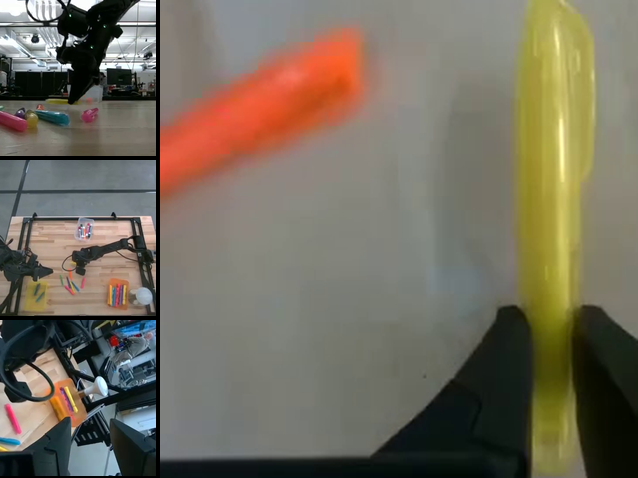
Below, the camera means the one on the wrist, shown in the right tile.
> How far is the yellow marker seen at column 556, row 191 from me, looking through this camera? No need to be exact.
10 cm
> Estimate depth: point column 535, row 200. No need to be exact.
11 cm
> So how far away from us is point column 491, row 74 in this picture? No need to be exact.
12 cm
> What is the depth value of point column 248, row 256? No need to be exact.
14 cm
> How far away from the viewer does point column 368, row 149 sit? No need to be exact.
13 cm
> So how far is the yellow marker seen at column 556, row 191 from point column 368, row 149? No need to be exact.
5 cm
